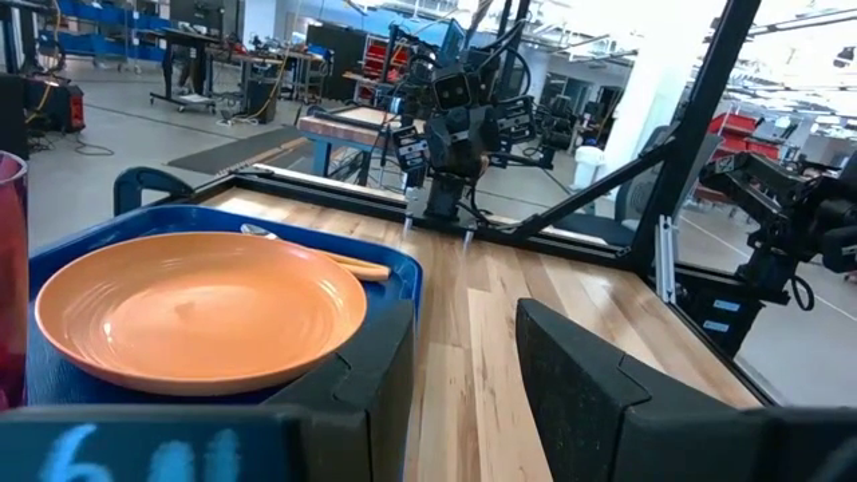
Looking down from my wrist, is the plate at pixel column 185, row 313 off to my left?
Yes.
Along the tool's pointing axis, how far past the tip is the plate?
23.9 centimeters.
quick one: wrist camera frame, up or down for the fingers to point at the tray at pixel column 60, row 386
Down.
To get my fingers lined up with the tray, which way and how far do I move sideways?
26.1 centimeters to the left.
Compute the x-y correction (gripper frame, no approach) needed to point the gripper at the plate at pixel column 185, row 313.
22.8 centimeters to the left, 13.1 centimeters down.
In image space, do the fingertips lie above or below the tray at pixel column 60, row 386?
Above.
